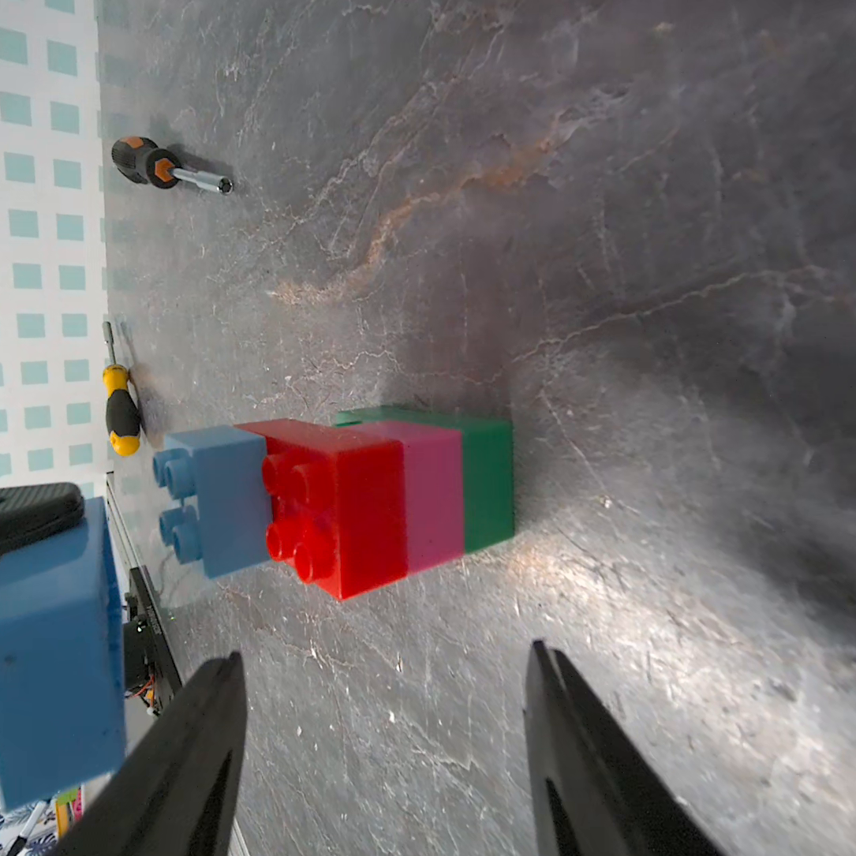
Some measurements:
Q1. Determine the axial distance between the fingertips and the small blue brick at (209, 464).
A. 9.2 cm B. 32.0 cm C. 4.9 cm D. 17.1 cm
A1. C

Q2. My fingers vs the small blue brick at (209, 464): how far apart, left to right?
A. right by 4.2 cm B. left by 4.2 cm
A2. B

